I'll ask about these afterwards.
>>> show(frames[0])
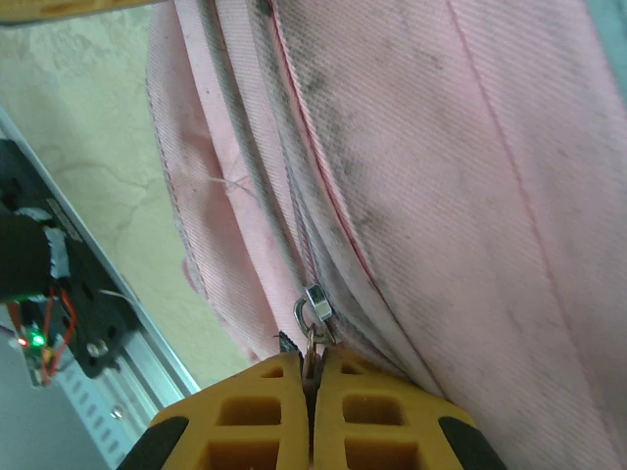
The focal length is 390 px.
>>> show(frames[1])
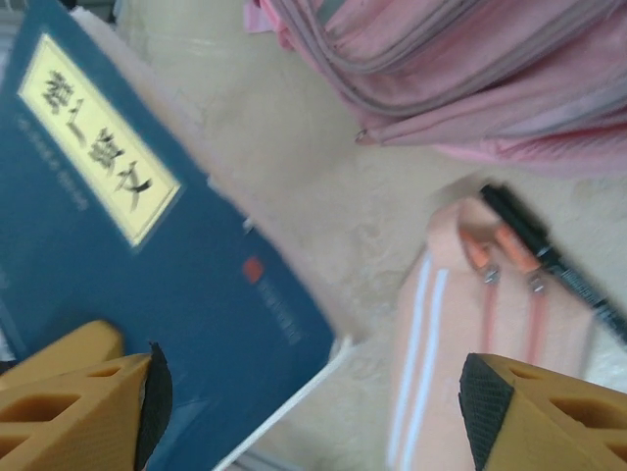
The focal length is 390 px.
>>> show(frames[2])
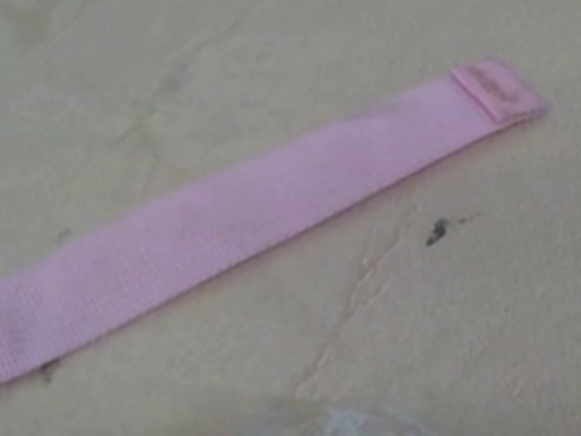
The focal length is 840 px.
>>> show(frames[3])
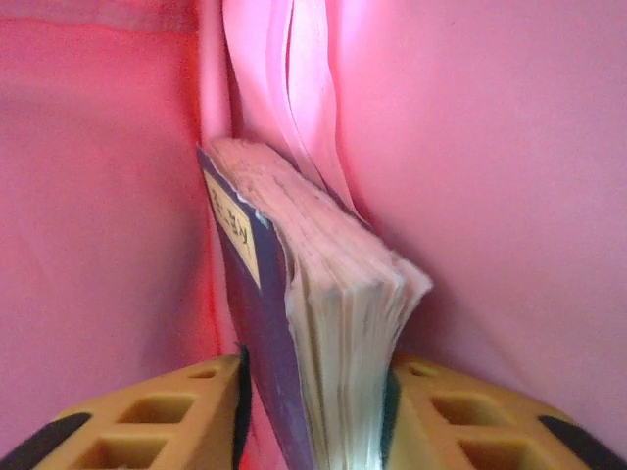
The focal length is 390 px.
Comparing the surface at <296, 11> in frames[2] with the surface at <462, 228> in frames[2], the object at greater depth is the surface at <296, 11> in frames[2].
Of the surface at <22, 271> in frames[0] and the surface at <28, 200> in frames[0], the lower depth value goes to the surface at <22, 271> in frames[0].
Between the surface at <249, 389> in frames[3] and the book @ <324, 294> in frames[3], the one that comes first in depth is the book @ <324, 294> in frames[3].
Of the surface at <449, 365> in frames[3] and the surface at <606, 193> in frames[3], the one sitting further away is the surface at <449, 365> in frames[3].
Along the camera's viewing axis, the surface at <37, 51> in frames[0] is 29 centimeters out.
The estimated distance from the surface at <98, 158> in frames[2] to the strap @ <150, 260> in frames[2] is 4 centimeters.
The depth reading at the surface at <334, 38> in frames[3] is 9 centimeters.
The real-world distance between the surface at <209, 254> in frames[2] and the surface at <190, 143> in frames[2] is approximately 4 centimeters.
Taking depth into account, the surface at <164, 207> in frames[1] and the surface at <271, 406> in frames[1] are 7 centimeters apart.
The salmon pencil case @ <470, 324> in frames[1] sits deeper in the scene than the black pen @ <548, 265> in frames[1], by 5 centimeters.
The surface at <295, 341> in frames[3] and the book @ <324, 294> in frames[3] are 1 centimeter apart.
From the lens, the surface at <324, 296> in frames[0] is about 8 centimeters away.
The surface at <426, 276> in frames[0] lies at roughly 7 centimeters from the camera.
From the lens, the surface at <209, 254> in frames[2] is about 21 centimeters away.
